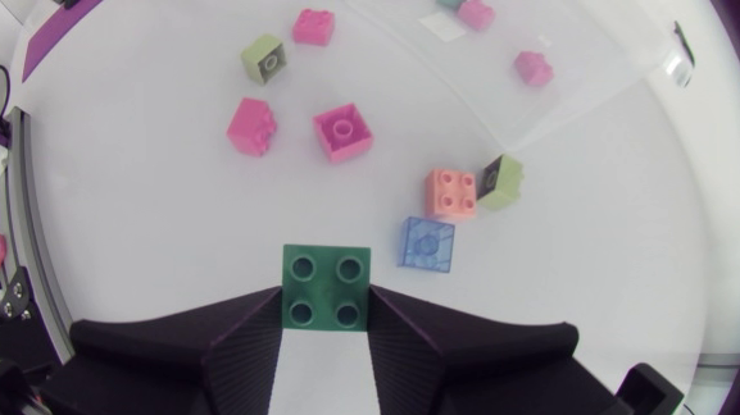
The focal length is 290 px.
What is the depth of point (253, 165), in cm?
21.0
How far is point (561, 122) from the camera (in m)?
0.215
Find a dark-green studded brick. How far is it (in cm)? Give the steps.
Pixel: (326, 282)
Edges: (324, 329), (327, 246)
Span in pixels = sqrt((327 - 324)^2 + (329 - 246)^2) = 83 px
Real span: about 2.9 cm
Distance from the camera = focal length * real span / span in pixels = 290 * 2.9 / 83 = 10.1 cm
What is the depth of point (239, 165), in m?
0.210
